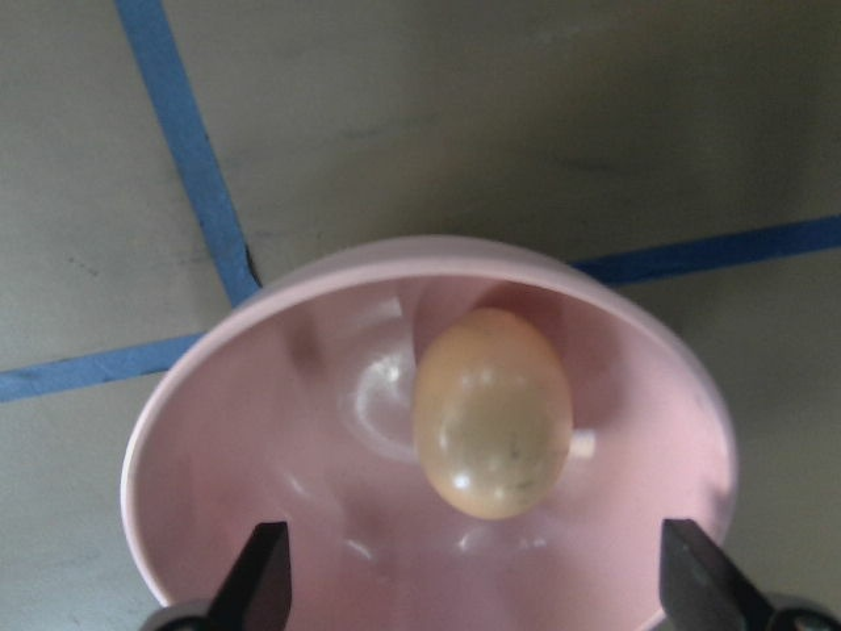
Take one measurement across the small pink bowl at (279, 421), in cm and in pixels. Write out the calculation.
True span ~ 12.1 cm
Edges: (133, 433), (731, 433)
Span in the image = 731 - 133 = 598 px
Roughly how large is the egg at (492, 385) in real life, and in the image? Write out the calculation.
True span ~ 5.5 cm
Edges: (492, 308), (492, 518)
Span in the image = 518 - 308 = 210 px
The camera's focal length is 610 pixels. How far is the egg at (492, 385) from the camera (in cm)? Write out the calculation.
Distance = focal length * true span / span in the image = 610 * 5.5 / 210 = 16.0 cm
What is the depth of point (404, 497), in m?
0.189
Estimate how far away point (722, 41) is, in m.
0.142
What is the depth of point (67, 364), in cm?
17.5
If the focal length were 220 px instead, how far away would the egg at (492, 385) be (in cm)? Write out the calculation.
Distance = focal length * true span / span in the image = 220 * 5.5 / 210 = 5.8 cm
